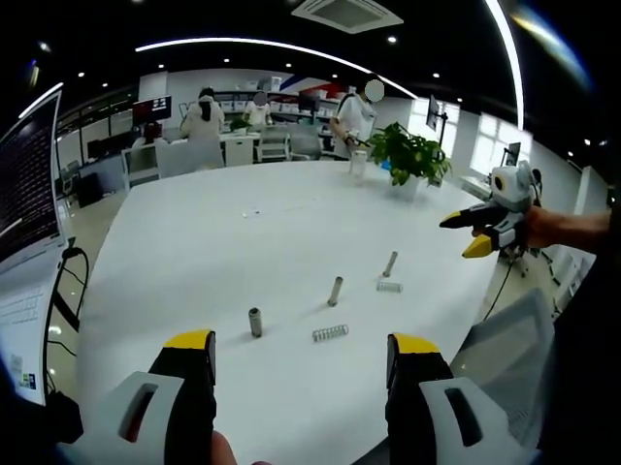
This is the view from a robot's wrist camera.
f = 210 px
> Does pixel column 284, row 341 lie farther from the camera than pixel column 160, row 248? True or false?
false
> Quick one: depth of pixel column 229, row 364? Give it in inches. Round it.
~9 inches
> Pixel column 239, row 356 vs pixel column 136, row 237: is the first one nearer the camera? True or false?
true
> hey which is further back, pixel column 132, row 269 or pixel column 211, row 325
pixel column 132, row 269
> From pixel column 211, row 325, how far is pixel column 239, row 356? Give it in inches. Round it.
~3 inches
